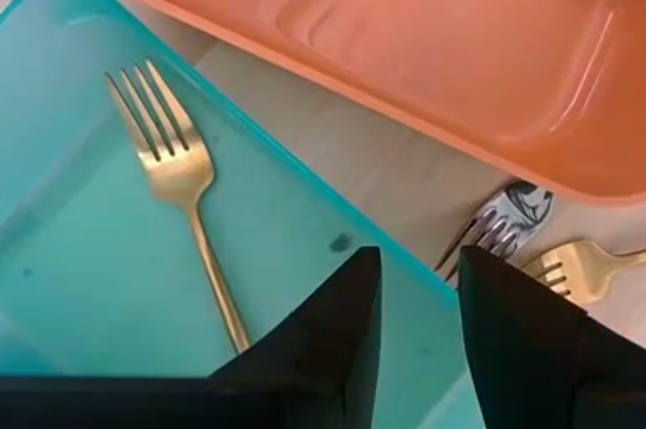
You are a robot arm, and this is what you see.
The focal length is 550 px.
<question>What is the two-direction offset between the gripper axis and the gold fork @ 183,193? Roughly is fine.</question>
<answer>Go 8 centimetres to the left and 2 centimetres down.</answer>
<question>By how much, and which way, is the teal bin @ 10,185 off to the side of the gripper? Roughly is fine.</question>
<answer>Something like 14 centimetres to the left.</answer>
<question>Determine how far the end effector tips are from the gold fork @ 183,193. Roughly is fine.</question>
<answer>12 centimetres away.</answer>
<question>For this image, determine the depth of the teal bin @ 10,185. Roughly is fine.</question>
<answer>20 centimetres.</answer>
